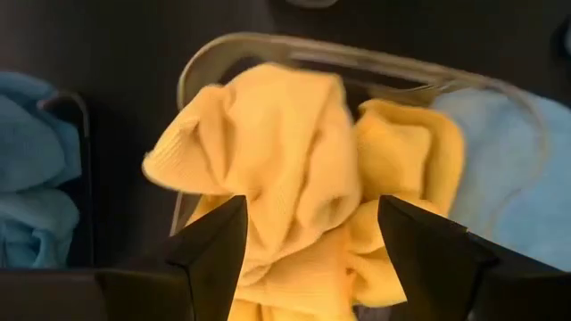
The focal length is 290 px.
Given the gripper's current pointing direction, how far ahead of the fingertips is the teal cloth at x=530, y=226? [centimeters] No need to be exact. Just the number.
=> 9
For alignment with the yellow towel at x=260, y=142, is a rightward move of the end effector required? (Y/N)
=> N
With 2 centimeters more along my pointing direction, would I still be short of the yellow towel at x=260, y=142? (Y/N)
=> Y
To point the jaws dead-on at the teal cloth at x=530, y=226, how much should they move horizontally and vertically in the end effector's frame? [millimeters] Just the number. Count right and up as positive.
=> 169, -60
